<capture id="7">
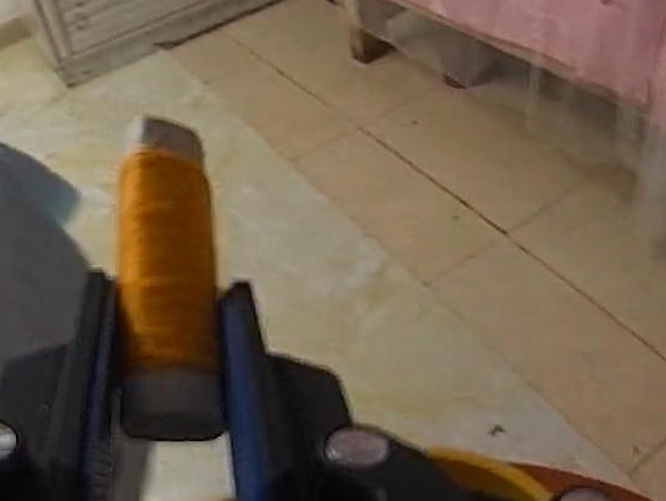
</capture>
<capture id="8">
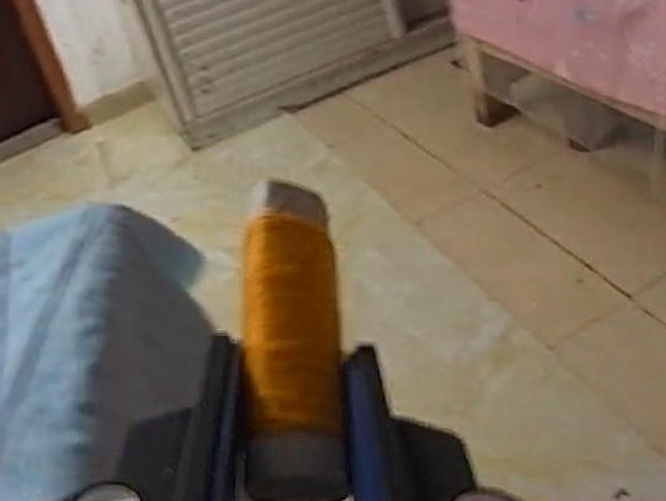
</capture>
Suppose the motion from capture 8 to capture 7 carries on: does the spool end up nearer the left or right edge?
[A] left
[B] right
[A] left

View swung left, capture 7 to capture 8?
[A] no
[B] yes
[B] yes

